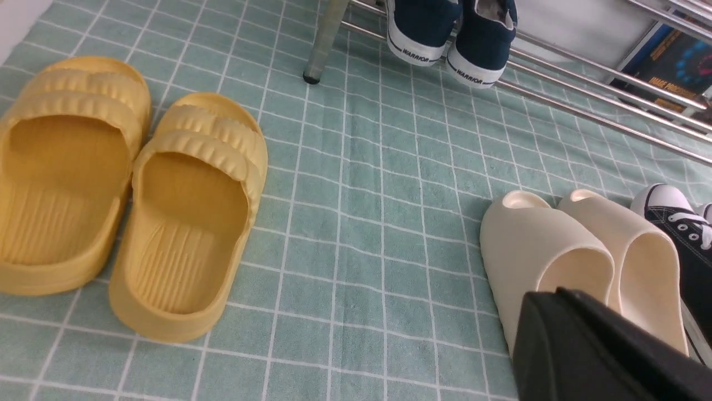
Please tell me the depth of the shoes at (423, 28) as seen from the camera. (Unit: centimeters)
Roughly 54.9 cm
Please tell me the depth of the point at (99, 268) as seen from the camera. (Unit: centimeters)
Roughly 37.3 cm
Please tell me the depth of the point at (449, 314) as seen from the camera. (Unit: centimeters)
Roughly 47.3 cm
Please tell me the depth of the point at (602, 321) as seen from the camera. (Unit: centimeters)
Roughly 10.0 cm
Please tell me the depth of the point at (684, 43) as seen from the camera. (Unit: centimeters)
Roughly 80.4 cm
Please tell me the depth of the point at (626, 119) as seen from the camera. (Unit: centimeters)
Roughly 87.2 cm
